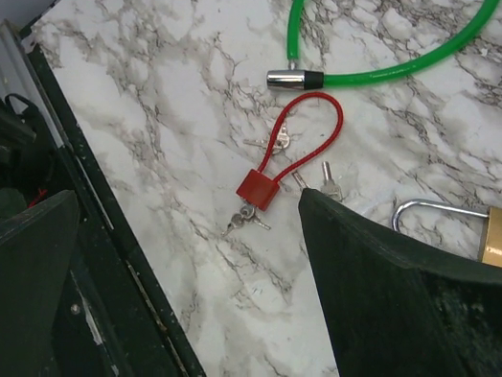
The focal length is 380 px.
Prompt: Which half of the frame is the worse place to drop a tool that must not touch the key at column 333, row 187, left or right?
Response: Right.

Prompt: Which side of the brass padlock at column 493, row 242 is its far side from the gripper, left or right, as the camera sees it?
Response: Right.

Prompt: If the key at column 333, row 187 were pushed directly away from the brass padlock at column 493, row 242, would it move to the left or right in the image?
Response: Left.

